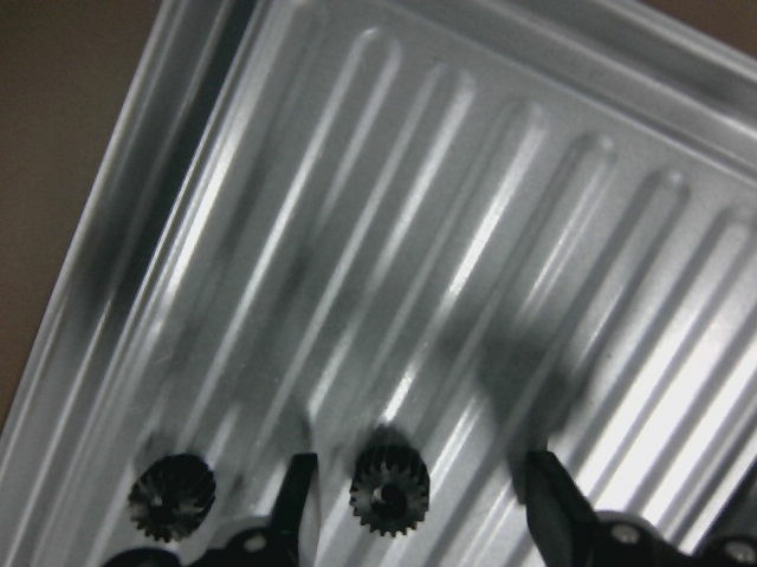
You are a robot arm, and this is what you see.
I'm about to grab the small dark toothed bearing gear at pixel (390, 483). How wide is it? [inches] About 0.8 inches
How far from the ribbed metal tray at pixel (461, 223) is the small dark toothed bearing gear at pixel (390, 483)? [inches] About 2.8 inches
